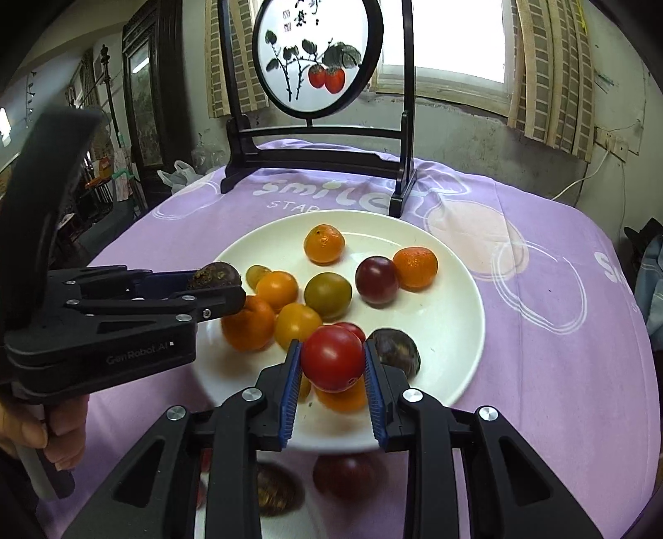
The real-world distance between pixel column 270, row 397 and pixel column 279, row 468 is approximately 10.1 cm.
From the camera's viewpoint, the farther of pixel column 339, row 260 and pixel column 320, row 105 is pixel column 320, row 105.
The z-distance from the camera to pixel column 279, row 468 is 13.2 cm.
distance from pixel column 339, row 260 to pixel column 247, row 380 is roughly 15.5 cm
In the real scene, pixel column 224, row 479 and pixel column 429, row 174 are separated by 50.9 cm, point to point.
